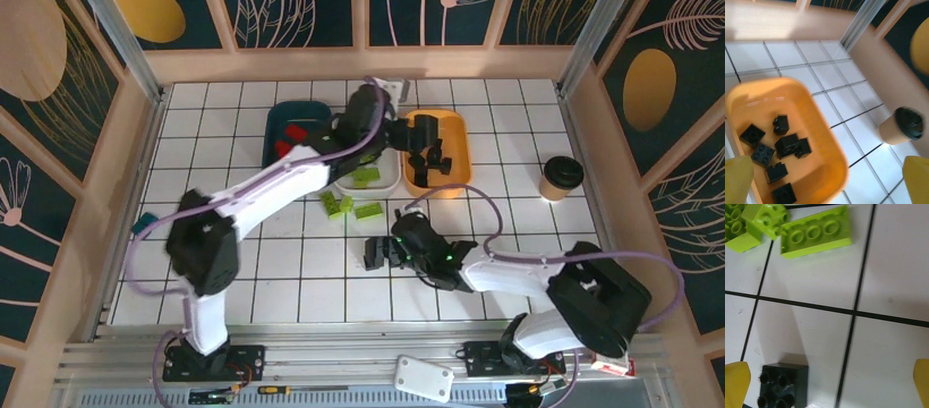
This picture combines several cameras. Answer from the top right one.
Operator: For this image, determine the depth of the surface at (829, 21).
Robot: 554 mm
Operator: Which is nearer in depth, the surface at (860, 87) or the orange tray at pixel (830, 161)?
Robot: The orange tray at pixel (830, 161)
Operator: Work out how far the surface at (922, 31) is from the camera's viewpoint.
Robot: 497 mm
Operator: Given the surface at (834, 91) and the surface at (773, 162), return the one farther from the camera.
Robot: The surface at (834, 91)
